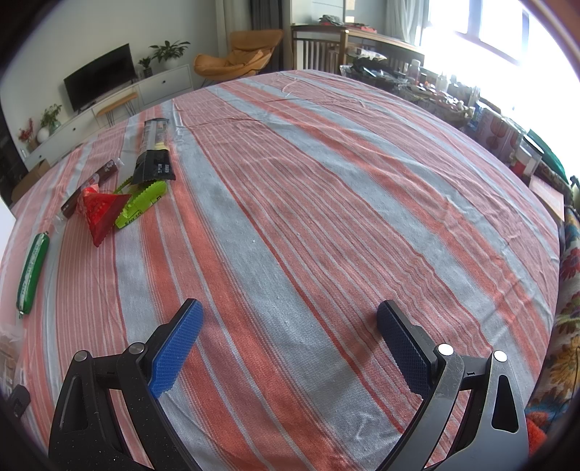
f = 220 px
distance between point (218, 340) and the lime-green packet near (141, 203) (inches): 5.3
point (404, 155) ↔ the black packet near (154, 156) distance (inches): 10.5
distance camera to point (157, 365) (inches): 2.4
